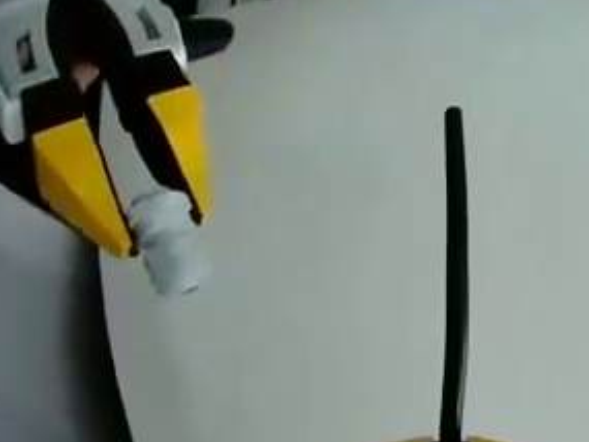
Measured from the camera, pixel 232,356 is 27.8 cm away.
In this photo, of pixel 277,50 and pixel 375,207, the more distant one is pixel 277,50.
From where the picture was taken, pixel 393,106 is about 40.8 cm away.
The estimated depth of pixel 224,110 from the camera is 41.6 cm.
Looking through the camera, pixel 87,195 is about 12.3 cm away.
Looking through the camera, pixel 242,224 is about 33.8 cm away.
